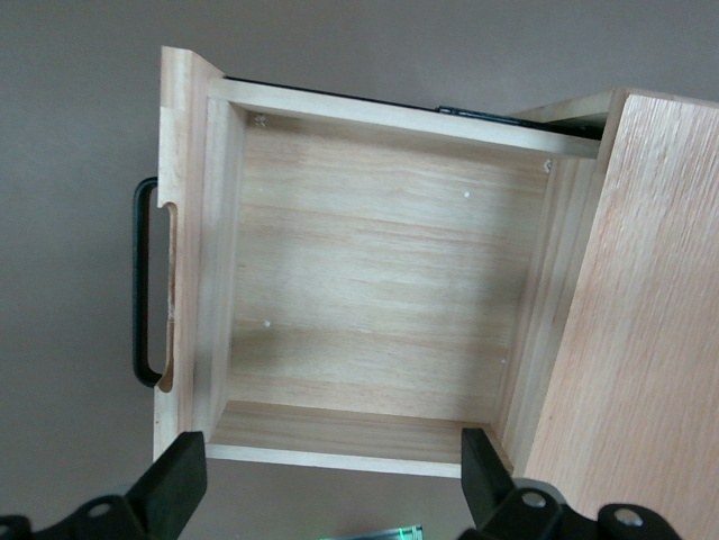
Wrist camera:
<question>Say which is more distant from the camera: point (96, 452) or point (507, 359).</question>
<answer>point (96, 452)</answer>
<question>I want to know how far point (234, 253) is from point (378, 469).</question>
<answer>0.216m</answer>
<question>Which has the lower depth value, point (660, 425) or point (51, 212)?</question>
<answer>point (660, 425)</answer>
